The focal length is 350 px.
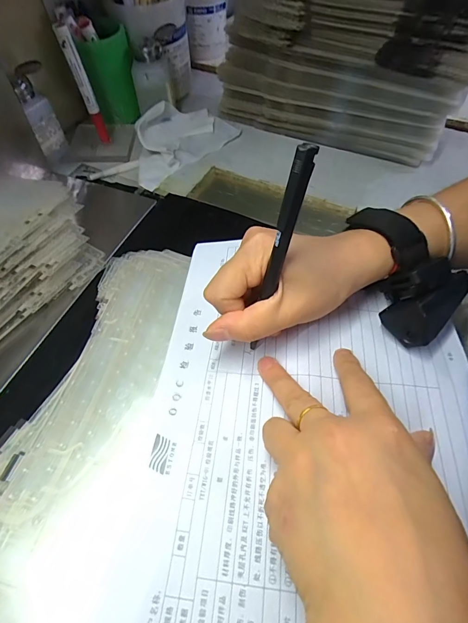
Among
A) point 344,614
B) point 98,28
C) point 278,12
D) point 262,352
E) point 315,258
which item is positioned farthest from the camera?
point 98,28

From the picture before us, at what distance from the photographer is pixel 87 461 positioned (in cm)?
25.0

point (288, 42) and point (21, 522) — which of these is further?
point (288, 42)

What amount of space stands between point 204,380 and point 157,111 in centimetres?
44.4

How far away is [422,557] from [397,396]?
12.2cm

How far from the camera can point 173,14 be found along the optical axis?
20.28 inches

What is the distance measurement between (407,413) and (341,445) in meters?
0.094

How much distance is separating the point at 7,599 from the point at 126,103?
1.931 ft

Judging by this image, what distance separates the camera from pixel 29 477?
244mm

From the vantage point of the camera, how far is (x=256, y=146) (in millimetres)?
536

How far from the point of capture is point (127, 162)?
0.502 m

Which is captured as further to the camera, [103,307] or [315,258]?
[103,307]

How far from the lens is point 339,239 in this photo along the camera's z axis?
0.243 meters

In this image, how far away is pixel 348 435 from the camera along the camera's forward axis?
153 mm

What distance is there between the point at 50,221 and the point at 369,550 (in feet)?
1.221

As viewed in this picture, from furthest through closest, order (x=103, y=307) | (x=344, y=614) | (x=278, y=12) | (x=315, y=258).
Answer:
(x=278, y=12)
(x=103, y=307)
(x=315, y=258)
(x=344, y=614)

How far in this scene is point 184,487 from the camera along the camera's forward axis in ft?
0.641

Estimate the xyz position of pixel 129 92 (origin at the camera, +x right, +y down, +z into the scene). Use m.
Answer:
(-0.157, -0.329, 0.529)

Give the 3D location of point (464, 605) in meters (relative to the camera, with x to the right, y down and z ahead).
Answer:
(0.070, 0.090, 0.108)

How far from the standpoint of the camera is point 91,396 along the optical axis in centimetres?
27.9

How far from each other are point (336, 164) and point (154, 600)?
1.692ft

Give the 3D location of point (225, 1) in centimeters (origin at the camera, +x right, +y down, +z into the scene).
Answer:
(-1.5, -55.6, 63.1)
